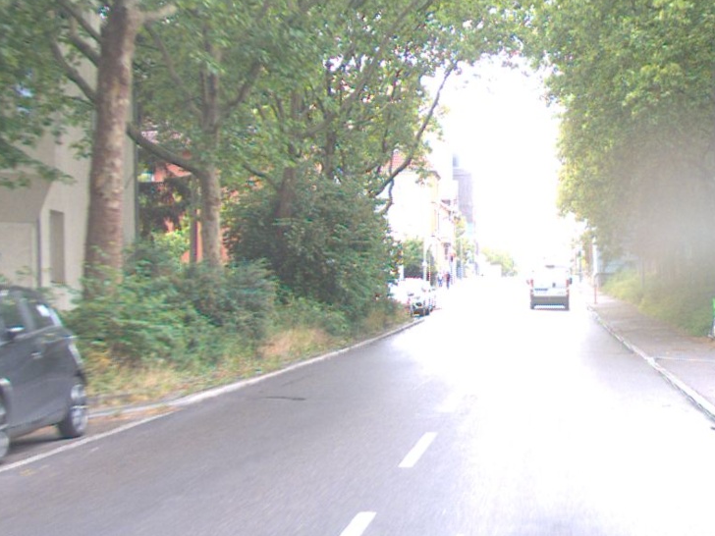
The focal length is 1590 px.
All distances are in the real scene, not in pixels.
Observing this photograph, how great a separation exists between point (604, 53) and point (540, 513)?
34643 mm

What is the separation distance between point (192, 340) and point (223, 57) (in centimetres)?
840

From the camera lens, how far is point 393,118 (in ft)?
176

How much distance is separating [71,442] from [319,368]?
13.3 metres

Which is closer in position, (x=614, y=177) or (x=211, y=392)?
(x=211, y=392)

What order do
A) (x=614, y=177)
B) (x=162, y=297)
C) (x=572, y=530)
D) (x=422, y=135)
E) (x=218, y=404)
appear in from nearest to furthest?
(x=572, y=530) < (x=218, y=404) < (x=162, y=297) < (x=614, y=177) < (x=422, y=135)

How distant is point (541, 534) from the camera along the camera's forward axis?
9865 mm

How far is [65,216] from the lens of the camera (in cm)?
3915

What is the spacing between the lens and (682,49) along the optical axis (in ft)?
138

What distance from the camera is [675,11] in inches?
1623

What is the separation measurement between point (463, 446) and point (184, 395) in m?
6.54

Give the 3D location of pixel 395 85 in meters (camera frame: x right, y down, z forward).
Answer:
(1.23, -5.61, 51.69)

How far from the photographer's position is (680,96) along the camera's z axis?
143ft

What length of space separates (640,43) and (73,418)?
28.8m

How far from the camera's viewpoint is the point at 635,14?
49571mm

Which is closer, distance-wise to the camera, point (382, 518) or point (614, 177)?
point (382, 518)

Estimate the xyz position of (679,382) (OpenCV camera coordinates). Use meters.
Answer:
(5.08, 1.73, 24.74)

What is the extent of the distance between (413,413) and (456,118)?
44.0m

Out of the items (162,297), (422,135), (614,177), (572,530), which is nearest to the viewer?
(572,530)

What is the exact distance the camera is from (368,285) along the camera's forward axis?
41220 mm

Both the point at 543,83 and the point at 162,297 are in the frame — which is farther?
the point at 543,83

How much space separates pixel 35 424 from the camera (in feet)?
50.1

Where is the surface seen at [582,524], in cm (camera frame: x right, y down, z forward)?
(146, 160, 1023)
